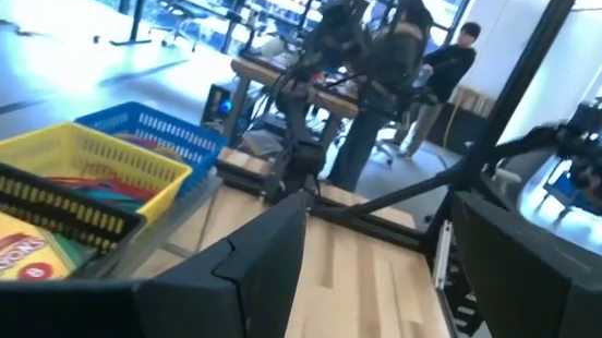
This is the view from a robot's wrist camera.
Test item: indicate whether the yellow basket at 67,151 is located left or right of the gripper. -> left
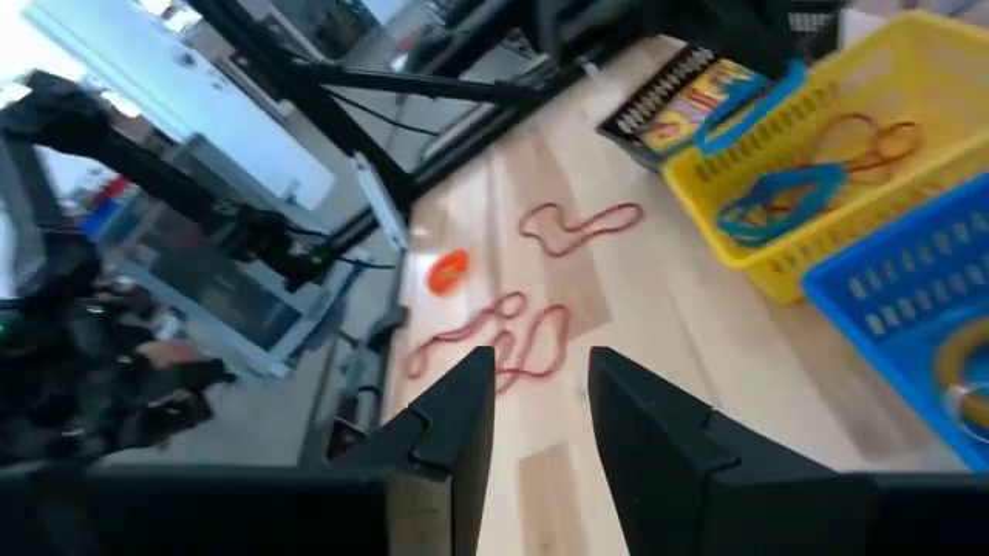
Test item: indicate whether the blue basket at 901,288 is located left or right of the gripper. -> right
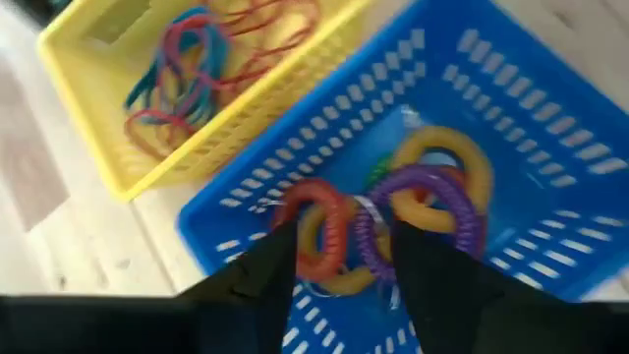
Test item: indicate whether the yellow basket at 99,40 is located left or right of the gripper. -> left
